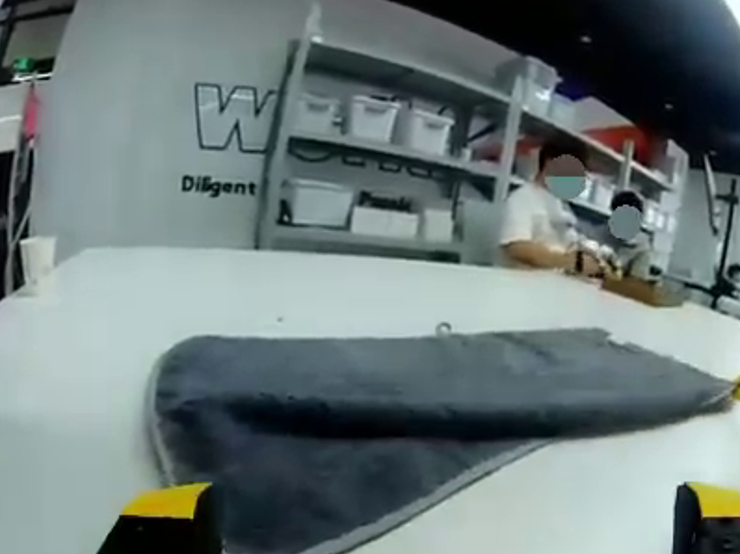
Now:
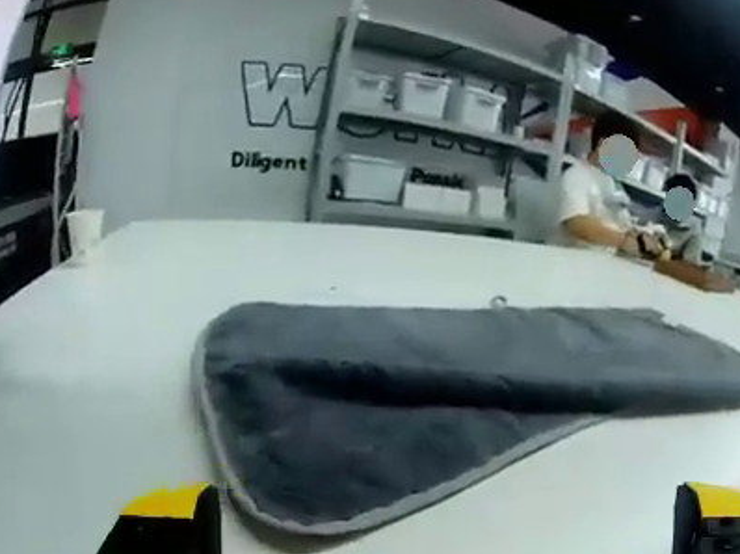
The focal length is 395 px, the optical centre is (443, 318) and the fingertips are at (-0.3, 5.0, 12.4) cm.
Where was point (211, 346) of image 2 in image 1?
[162, 382]
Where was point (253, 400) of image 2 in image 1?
[205, 437]
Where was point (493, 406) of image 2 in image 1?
[439, 435]
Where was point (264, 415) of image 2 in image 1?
[217, 452]
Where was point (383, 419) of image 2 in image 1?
[331, 452]
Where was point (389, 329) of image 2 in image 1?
[335, 362]
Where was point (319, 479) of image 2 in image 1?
[271, 514]
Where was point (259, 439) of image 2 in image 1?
[212, 476]
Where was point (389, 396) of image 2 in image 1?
[336, 430]
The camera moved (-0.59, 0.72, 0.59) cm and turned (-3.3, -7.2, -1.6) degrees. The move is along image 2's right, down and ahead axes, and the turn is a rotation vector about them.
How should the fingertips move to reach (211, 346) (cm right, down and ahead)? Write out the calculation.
Match in image 1: (162, 382)
Lens distortion: too large to triangulate
Estimated depth ≈ 27.5 cm
Right of the camera ≈ -18.5 cm
Down from the camera ≈ 2.3 cm
Offset = (right, down, depth) - fingertips = (-18.5, 2.3, 27.5) - (-0.3, 5.0, 12.4) = (-18.2, -2.7, 15.1) cm
Is that point where the fingertips would close? no
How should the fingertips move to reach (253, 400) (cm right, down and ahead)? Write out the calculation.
Match in image 1: (205, 437)
Lens distortion: too large to triangulate
Estimated depth ≈ 22.9 cm
Right of the camera ≈ -12.2 cm
Down from the camera ≈ 5.3 cm
Offset = (right, down, depth) - fingertips = (-12.2, 5.3, 22.9) - (-0.3, 5.0, 12.4) = (-11.9, 0.3, 10.5) cm
Is that point where the fingertips would close? no
